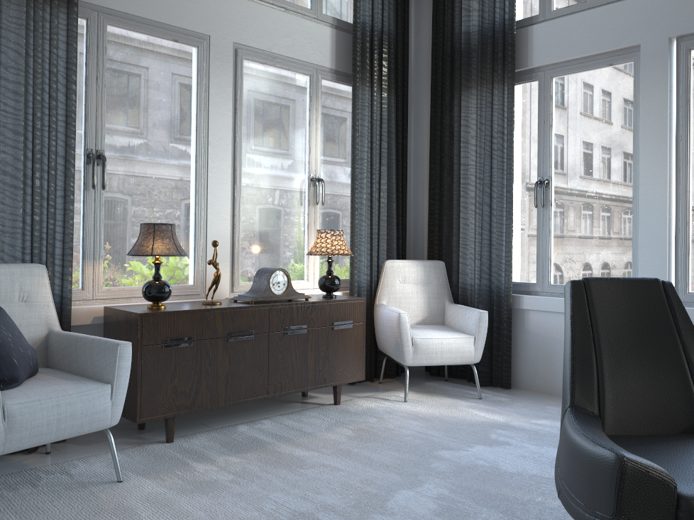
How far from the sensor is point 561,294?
13.0ft

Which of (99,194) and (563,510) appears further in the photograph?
(99,194)

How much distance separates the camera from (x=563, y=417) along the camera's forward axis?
78.6 inches

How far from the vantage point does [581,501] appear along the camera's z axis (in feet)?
5.19

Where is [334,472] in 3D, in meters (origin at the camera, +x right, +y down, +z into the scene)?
(-0.05, 0.85, 2.56)

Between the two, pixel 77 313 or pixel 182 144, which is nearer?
pixel 77 313

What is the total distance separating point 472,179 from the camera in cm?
424

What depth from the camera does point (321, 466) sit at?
262cm

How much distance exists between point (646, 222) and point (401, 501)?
222 centimetres

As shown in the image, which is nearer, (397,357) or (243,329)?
(243,329)

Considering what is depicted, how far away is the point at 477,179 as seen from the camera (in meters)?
4.18

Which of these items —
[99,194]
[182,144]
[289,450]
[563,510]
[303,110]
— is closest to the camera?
[563,510]

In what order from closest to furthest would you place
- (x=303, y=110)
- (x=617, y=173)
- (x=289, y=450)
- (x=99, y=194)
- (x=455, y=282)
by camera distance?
(x=289, y=450) < (x=99, y=194) < (x=617, y=173) < (x=303, y=110) < (x=455, y=282)

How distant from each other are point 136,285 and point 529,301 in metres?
2.39

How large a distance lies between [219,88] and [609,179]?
2.35 m

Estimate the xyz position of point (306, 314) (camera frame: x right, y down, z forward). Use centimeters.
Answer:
(-22, 29, 339)

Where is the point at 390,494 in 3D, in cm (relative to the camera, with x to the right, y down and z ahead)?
(16, 86, 233)

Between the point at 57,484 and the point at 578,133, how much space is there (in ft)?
11.0

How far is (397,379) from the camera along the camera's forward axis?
437 cm

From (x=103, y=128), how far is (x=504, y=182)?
2.46 metres

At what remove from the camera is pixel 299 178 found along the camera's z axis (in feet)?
13.1

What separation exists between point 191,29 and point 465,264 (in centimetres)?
230

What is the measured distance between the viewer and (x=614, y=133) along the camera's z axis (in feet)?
12.2
